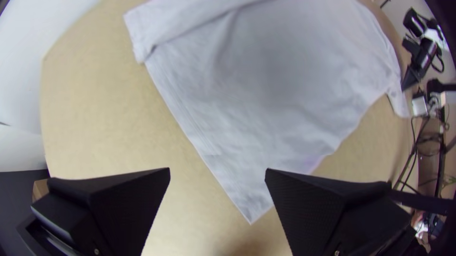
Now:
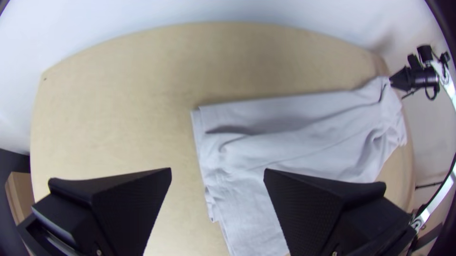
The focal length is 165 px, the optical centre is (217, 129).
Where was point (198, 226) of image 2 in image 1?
[143, 66]
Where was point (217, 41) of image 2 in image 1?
out of view
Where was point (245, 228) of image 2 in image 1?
[180, 55]
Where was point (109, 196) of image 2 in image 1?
on the gripper
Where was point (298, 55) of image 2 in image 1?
out of view
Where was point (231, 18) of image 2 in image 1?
out of view
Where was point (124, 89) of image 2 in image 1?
[97, 25]
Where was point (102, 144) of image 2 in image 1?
[86, 55]
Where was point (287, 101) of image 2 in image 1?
out of view
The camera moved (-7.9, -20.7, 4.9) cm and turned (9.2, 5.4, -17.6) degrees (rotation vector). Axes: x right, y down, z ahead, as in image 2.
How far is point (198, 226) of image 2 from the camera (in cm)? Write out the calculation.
Match in image 1: (143, 66)
Lens distortion: too large to triangulate
Depth by eye ≈ 17.0 cm
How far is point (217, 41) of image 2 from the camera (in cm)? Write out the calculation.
Match in image 1: out of view, so can't triangulate
Depth by eye ≈ 24.3 cm
